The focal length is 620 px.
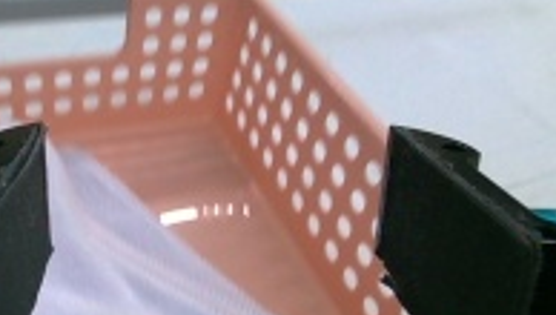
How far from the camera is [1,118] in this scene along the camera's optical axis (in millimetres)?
292

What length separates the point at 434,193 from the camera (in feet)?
0.308

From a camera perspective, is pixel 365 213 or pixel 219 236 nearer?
pixel 365 213

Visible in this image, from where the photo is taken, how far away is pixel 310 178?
0.962ft

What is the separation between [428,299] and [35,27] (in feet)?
1.198

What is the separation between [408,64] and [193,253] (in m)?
0.255

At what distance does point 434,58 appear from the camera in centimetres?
48.3

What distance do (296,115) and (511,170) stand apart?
0.563 feet

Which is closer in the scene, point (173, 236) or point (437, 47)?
point (173, 236)

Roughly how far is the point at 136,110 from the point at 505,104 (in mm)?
261

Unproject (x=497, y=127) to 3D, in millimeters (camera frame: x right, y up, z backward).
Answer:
(137, 20, -434)

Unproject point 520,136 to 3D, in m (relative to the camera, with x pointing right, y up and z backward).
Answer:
(0.150, 0.014, -0.433)

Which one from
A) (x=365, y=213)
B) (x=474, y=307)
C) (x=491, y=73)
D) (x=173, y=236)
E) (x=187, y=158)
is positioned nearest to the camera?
(x=474, y=307)

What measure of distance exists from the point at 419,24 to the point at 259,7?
0.806ft

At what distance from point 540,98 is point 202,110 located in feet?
0.836

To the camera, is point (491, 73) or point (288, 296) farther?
point (491, 73)

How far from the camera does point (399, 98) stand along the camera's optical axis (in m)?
0.433

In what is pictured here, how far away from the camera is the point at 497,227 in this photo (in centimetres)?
8.0

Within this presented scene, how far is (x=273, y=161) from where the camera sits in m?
0.311

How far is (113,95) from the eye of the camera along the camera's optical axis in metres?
0.318

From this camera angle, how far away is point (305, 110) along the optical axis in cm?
28.4

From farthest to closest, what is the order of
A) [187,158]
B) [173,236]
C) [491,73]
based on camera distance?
[491,73]
[187,158]
[173,236]

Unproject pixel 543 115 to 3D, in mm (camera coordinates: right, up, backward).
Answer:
(173, 28, -458)
